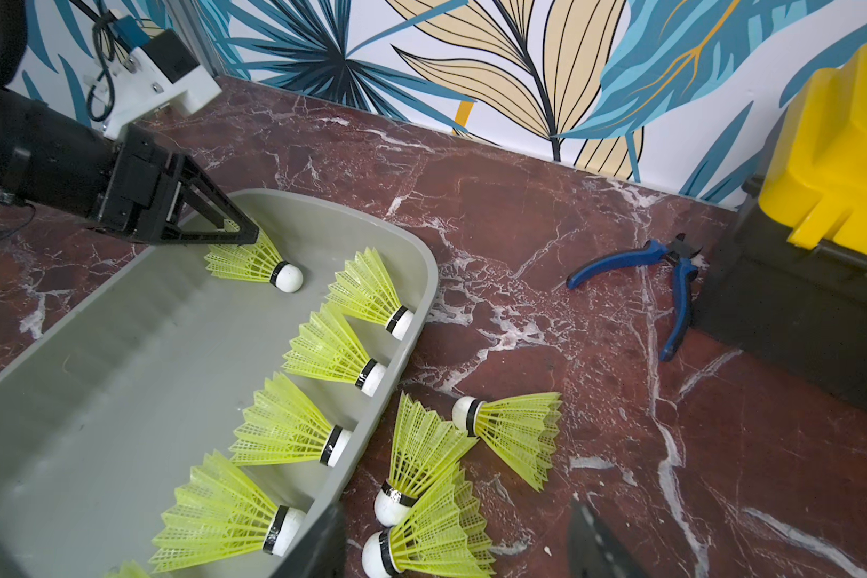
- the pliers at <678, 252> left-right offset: right: 22.7 centimetres
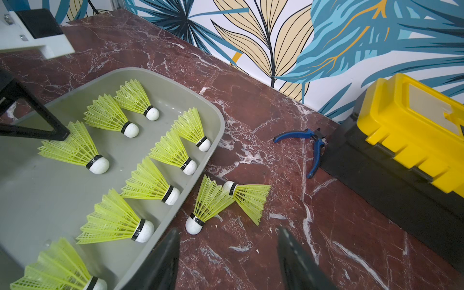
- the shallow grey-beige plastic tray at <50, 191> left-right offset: left: 26.9 centimetres
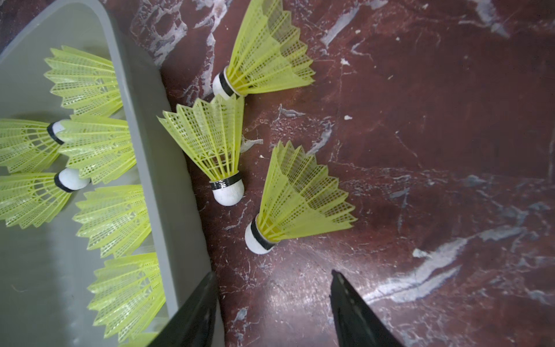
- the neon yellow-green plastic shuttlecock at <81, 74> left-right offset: left: 17.4 centimetres
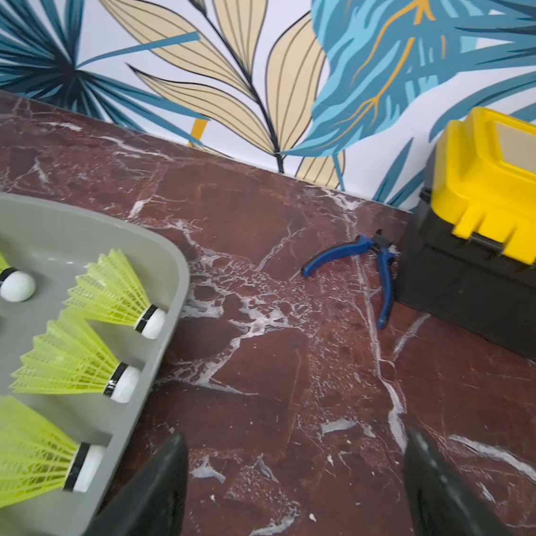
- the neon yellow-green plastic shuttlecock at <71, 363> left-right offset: left: 16.2 centimetres
